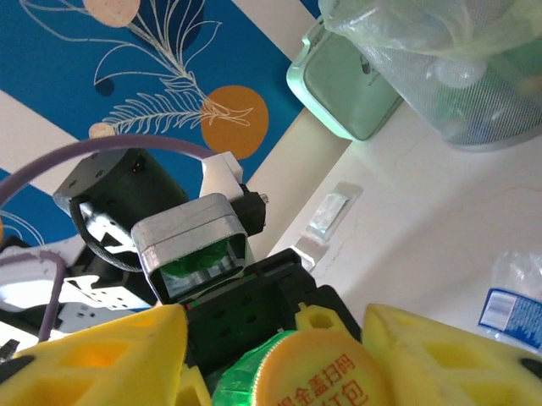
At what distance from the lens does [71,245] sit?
31.3 centimetres

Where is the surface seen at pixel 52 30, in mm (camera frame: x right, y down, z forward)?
(-387, -307, 586)

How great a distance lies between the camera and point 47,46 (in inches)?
23.24

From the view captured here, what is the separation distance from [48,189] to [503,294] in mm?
750

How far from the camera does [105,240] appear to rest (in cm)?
22.3

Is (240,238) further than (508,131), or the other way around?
(508,131)

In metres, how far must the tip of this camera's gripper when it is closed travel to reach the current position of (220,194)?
0.06

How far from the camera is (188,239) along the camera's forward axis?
128mm

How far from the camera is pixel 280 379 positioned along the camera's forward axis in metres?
0.07

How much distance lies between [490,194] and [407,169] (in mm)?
164

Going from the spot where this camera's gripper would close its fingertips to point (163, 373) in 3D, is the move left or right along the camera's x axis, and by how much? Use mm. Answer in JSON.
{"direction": "left", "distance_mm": 27}

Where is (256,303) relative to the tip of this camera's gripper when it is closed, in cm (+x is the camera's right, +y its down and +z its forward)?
(-0.8, 1.9, 8.1)

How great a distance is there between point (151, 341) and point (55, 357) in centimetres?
1.8

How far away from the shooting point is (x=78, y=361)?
70mm

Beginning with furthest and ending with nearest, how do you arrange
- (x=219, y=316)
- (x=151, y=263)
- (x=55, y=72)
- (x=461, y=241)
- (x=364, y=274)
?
(x=55, y=72)
(x=364, y=274)
(x=461, y=241)
(x=219, y=316)
(x=151, y=263)

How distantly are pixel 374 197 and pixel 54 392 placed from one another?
0.61 metres

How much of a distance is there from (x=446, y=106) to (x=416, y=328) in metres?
0.47

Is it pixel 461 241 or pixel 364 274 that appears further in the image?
pixel 364 274

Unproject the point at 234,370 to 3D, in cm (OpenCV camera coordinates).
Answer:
(-1.3, 6.2, 12.3)

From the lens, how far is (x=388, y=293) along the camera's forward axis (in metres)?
0.48

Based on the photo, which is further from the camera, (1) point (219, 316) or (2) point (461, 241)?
(2) point (461, 241)

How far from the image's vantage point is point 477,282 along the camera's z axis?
39.5 cm

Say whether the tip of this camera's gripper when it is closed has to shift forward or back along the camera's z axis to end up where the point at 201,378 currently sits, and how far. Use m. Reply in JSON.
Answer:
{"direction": "forward", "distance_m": 0.050}

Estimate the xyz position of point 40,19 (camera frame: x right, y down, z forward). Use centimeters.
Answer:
(-40.1, -32.2, 57.6)

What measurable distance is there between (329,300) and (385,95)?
644mm

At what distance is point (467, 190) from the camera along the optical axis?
47.8 centimetres

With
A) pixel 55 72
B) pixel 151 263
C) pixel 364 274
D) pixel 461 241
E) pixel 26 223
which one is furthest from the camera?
pixel 26 223
